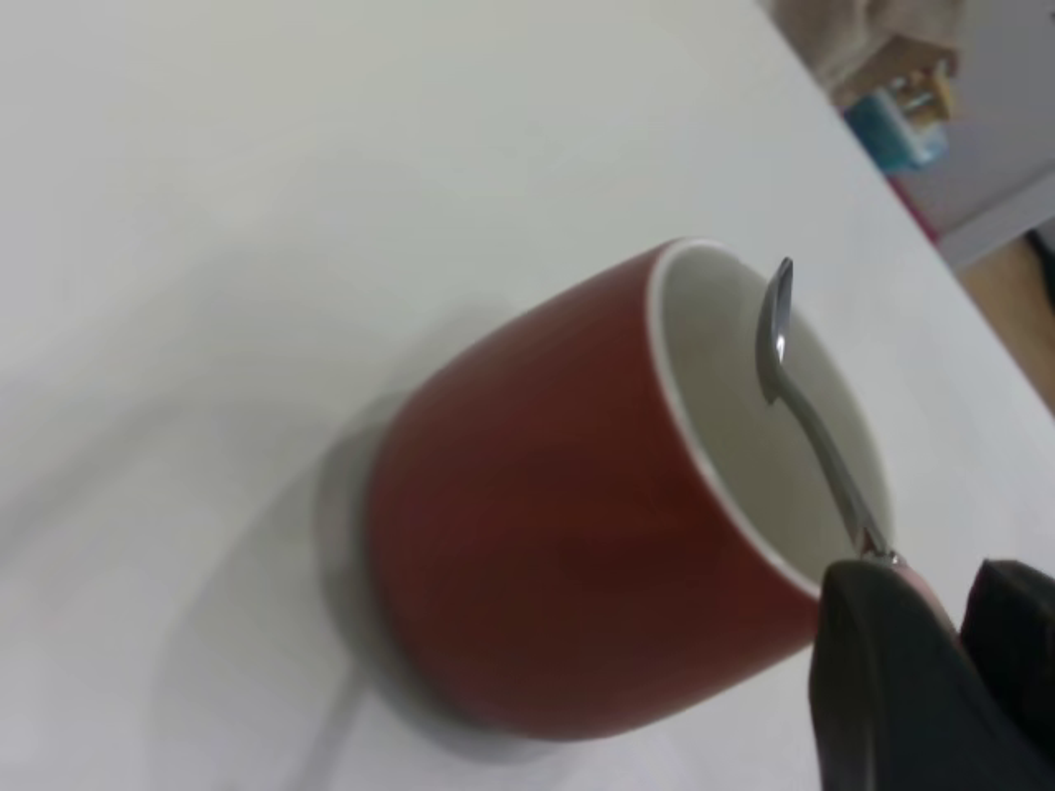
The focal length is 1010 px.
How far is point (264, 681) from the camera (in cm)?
19.6
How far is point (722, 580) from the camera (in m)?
0.172
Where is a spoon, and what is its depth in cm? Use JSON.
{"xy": [770, 341], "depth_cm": 22.4}
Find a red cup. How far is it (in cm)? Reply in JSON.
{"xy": [605, 534], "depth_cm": 17.6}
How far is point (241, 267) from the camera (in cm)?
23.9
